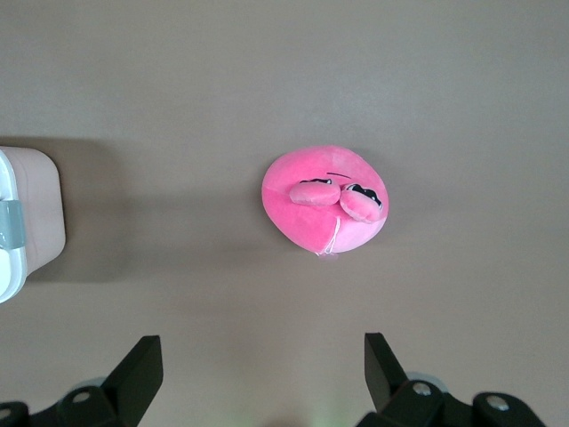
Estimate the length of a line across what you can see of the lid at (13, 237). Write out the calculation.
True span ≈ 17.5 cm
Endpoints: (13, 172), (13, 295)
Span in the image = 295 - 172 = 123 px
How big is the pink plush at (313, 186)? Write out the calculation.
True span ≈ 17.1 cm
Endpoints: (283, 156), (367, 240)
Span in the image = sqrt((367 - 283)^2 + (240 - 156)^2) = 119 px
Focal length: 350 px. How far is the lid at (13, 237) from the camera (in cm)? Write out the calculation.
Distance = focal length * true span / span in the image = 350 * 17.5 / 123 = 49.8 cm
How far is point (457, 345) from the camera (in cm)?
63.6
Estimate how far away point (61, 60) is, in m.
0.547
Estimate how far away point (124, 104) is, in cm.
56.0
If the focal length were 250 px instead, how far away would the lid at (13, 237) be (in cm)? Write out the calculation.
Distance = focal length * true span / span in the image = 250 * 17.5 / 123 = 35.6 cm
